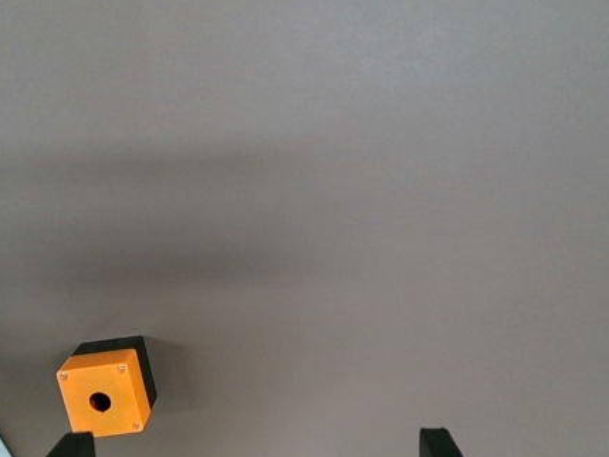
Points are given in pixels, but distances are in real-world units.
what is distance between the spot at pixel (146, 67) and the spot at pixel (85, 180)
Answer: Approx. 129 mm.
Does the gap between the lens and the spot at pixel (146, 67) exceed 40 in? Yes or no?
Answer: No.
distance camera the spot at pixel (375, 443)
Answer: Approx. 627 mm.
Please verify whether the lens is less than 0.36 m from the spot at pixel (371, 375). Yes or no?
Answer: No.
